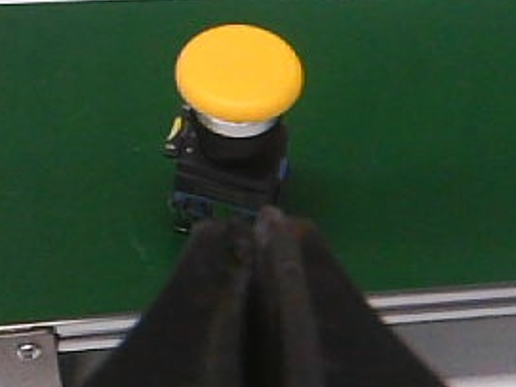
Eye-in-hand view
the yellow button seen at 238,73 grasp width: 3.8 cm.
range to the yellow button seen at 238,73: 28.1 cm.
